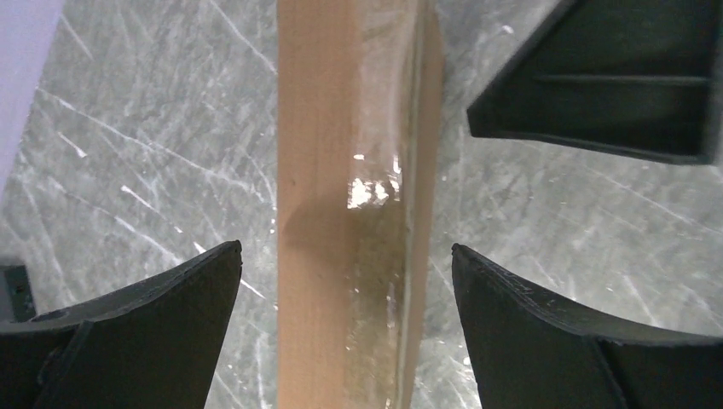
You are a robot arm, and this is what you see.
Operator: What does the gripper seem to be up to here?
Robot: Reaching for a taped cardboard box
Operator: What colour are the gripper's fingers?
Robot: The gripper's fingers are black.
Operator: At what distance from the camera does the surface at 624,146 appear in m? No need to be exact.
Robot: 0.12 meters from the camera.
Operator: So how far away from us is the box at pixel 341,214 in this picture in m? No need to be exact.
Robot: Close to 0.15 meters.
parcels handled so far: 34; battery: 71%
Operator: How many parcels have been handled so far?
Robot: 34 parcels
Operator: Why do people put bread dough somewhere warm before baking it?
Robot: Warmth helps the yeast make gas faster, so the dough rises.
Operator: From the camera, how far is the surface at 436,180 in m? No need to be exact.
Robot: That's 0.33 meters.
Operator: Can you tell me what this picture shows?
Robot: A long brown cardboard box with shiny clear tape lies on a grey, white-veined marble-look surface, with black gripper fingers around it.
